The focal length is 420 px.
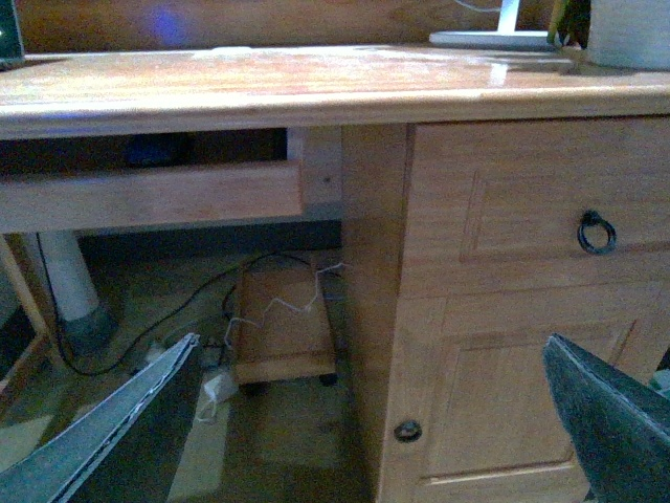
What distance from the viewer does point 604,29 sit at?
0.455 m

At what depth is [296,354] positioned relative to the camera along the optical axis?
3.447 feet

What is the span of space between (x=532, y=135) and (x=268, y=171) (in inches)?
9.43

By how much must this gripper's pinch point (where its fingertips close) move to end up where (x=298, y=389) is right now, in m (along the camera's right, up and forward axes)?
(-0.100, -0.314, 0.953)

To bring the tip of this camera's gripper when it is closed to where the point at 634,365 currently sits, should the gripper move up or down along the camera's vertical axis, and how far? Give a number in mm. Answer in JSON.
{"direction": "down", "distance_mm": 128}

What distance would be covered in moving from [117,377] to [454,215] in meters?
1.035

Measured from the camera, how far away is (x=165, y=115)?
320 mm

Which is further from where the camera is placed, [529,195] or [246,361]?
[246,361]

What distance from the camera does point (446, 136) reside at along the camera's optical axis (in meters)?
0.368

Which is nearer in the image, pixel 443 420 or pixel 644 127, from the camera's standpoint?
pixel 644 127

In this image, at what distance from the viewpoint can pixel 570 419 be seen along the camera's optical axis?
91mm

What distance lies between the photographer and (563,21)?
547 millimetres

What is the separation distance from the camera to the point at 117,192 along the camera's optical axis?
1.198 ft

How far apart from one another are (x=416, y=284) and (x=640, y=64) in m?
0.333

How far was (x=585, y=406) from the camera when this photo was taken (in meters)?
0.086

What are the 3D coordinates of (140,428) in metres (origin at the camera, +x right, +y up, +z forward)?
(-0.035, -0.031, 0.074)

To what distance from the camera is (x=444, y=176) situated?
1.282 feet

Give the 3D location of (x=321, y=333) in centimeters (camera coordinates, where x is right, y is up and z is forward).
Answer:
(-3.6, -20.7, 112.0)

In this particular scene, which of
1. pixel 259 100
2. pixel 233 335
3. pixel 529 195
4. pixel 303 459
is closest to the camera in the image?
pixel 259 100

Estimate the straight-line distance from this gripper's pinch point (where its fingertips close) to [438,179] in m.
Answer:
0.320

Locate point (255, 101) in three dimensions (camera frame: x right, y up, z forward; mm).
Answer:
(-63, 122, 328)

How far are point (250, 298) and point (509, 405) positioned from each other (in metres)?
0.841

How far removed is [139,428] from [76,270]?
1238 mm

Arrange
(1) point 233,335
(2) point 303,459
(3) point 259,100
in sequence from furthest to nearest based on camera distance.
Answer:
(1) point 233,335 → (2) point 303,459 → (3) point 259,100

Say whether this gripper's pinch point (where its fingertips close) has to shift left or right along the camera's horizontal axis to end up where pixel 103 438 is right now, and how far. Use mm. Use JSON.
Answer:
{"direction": "left", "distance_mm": 45}

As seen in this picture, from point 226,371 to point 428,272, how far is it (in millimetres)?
827

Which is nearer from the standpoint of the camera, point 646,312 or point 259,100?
point 259,100
